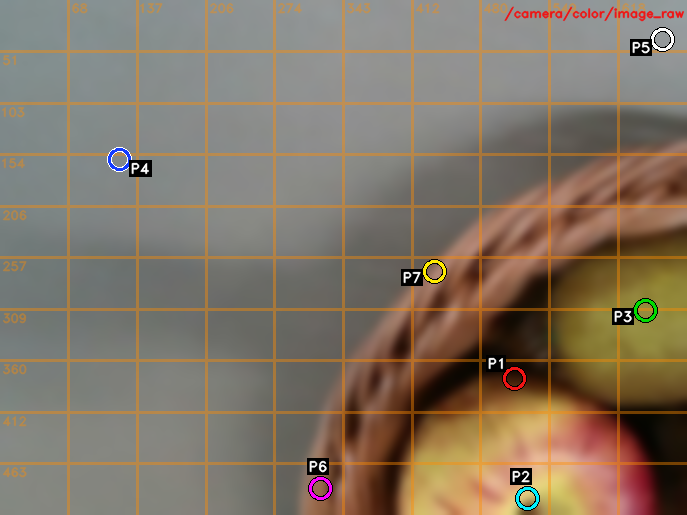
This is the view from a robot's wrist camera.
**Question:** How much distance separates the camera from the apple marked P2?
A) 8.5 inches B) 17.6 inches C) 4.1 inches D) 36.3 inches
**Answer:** A) 8.5 inches

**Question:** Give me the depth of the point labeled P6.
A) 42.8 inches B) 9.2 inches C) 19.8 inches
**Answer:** B) 9.2 inches

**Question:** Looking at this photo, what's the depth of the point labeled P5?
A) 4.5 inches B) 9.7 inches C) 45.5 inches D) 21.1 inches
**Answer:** B) 9.7 inches

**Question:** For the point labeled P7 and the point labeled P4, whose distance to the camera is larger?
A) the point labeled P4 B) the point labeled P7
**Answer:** A) the point labeled P4

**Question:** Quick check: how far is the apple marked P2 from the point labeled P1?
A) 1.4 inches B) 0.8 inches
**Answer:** A) 1.4 inches

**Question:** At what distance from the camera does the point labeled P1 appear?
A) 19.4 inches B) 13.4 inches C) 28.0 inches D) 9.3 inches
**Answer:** D) 9.3 inches

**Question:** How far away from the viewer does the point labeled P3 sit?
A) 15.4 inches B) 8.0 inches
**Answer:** B) 8.0 inches

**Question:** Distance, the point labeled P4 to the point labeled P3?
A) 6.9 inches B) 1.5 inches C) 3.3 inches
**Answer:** A) 6.9 inches

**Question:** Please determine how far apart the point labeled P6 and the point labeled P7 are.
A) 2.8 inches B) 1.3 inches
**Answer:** A) 2.8 inches

